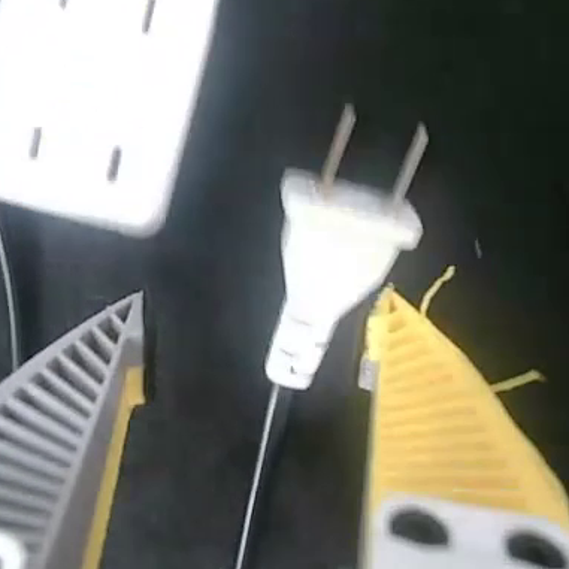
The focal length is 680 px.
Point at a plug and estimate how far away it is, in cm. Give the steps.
Position in the image: (335, 245)
Edge pixels: (281, 243), (399, 253)
Size in the image = √((399 − 281)² + (253 − 243)²) = 118 px
Real size ≈ 2.1 cm
Depth = focal length × real size / size in the image = 680 × 2.1 / 118 = 12.1 cm
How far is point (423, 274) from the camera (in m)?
0.13
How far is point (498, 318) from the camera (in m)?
0.13
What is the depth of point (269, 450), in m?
0.14
